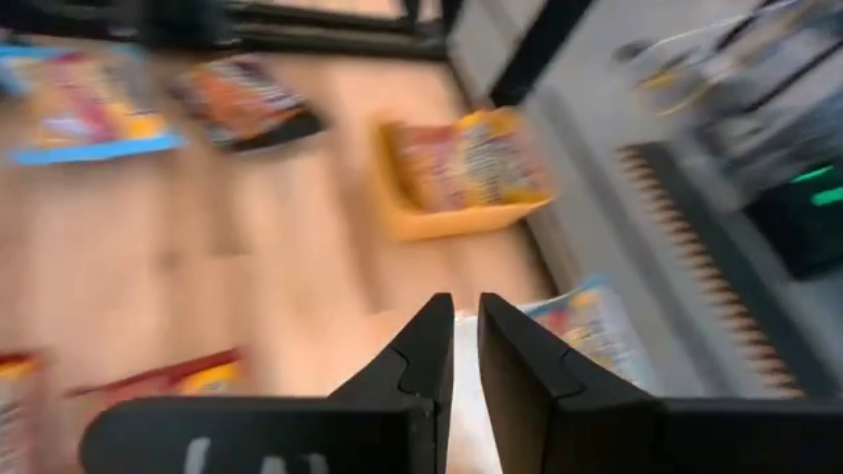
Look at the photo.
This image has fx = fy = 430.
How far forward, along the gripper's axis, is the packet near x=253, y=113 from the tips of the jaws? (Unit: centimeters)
37.2 centimeters
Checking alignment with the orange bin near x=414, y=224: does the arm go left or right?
Left
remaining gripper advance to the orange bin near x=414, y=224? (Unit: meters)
0.327 meters
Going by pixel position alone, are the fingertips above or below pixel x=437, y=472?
Above
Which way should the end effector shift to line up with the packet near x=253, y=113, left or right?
Left
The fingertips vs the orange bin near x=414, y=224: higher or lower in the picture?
Lower
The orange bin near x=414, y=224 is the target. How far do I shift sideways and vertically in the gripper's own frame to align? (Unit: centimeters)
2.5 centimeters left and 8.6 centimeters down
